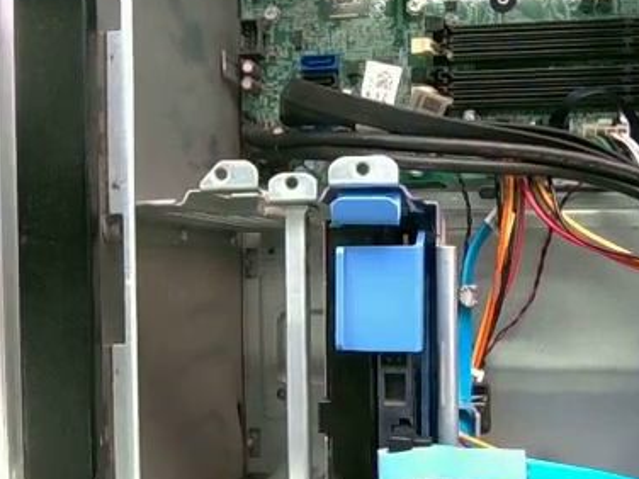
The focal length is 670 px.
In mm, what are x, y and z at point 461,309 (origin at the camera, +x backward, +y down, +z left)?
(-237, 25, -51)

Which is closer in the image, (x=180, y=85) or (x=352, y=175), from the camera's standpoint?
(x=352, y=175)

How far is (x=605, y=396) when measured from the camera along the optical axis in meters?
0.300

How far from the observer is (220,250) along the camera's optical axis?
0.994ft

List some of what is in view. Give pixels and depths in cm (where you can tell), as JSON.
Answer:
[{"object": "disk", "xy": [376, 359], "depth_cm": 16.8}, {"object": "light blue flat cable", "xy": [525, 471]}]

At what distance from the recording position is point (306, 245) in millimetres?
177

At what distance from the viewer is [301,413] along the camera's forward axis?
0.171 meters

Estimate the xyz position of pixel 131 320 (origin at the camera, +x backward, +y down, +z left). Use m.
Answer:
(-0.167, 0.020, 0.046)

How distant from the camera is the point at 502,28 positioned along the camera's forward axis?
0.967ft

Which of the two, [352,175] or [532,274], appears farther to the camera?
[532,274]

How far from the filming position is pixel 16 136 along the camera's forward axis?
0.548ft

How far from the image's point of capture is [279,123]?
317 mm

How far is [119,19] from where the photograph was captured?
0.557 feet

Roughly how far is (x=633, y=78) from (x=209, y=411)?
227mm

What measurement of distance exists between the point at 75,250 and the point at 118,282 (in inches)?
0.49

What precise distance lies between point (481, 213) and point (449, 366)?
0.487 ft

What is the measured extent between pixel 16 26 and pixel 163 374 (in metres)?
0.121

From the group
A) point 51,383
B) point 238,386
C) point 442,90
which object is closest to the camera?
point 51,383
